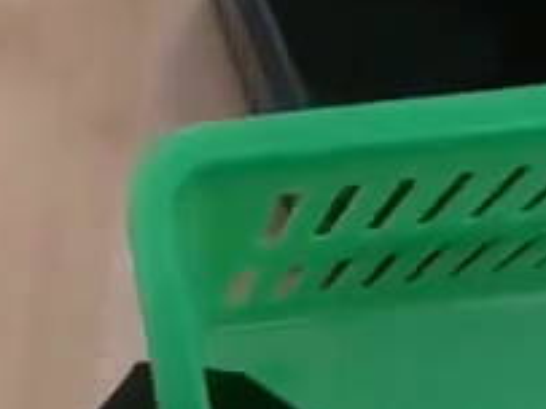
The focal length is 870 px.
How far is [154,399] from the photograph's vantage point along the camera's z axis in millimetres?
89

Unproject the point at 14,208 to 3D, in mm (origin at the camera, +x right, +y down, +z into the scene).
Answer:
(-51, 1, 167)

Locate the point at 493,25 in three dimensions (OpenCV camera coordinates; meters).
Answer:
(0.050, -0.041, 0.218)

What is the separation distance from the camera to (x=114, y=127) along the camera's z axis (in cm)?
18.0

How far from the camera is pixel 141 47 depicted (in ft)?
0.632

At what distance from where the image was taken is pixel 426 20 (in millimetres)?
216

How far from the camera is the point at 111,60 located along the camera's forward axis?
19.0cm

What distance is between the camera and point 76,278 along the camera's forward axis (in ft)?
0.527

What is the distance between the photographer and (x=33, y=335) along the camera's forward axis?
0.153m

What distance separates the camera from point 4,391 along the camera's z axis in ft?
0.483

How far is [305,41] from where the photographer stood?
0.206 m
